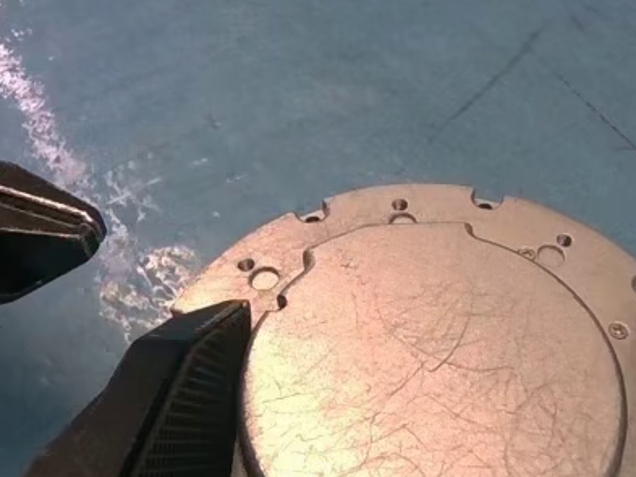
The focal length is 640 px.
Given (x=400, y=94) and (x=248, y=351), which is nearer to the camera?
(x=248, y=351)

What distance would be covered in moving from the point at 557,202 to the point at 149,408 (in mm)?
131

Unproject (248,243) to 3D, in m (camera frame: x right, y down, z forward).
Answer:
(-0.012, 0.001, 0.117)

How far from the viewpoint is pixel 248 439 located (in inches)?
3.40

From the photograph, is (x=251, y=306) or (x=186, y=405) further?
(x=251, y=306)

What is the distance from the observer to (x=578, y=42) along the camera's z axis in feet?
0.713

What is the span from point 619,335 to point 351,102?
0.410 feet

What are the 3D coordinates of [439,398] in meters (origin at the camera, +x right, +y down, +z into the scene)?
(0.017, 0.022, 0.087)

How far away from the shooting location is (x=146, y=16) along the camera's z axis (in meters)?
0.245

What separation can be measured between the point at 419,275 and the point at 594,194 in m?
0.092

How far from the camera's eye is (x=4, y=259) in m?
0.107

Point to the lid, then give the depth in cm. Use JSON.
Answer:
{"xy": [429, 396], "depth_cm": 8.7}

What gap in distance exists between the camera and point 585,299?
3.99 inches

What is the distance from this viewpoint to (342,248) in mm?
108

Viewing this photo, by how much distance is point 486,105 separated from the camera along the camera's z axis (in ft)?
0.649

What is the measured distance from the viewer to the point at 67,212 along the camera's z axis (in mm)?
108

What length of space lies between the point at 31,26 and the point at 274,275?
18.9cm

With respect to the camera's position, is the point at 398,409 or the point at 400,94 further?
the point at 400,94
